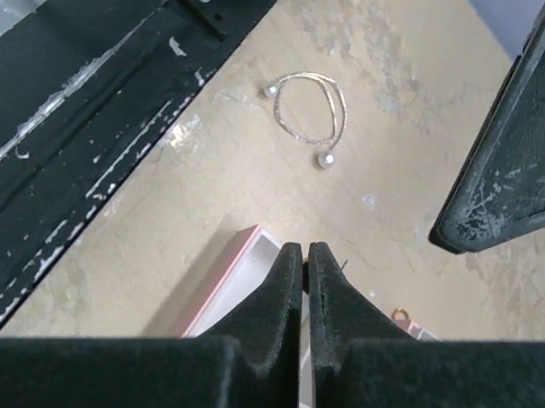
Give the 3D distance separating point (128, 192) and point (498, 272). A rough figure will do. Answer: 16 in
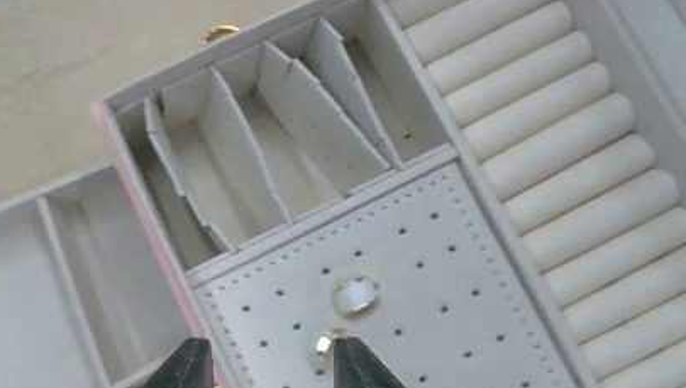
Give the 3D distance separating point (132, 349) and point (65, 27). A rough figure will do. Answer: 6 in
